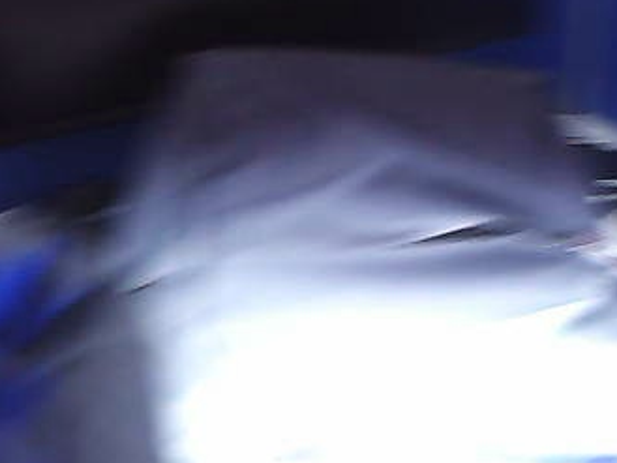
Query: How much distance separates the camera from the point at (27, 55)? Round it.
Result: Maybe 26 in.
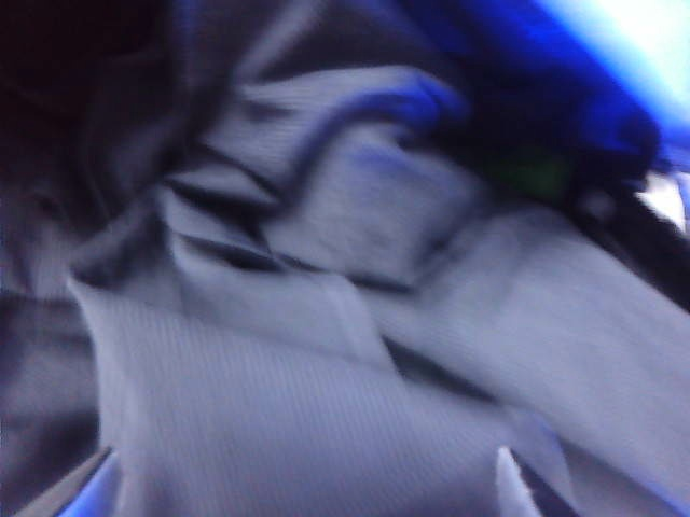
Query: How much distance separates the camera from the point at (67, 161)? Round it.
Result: Maybe 10 in.
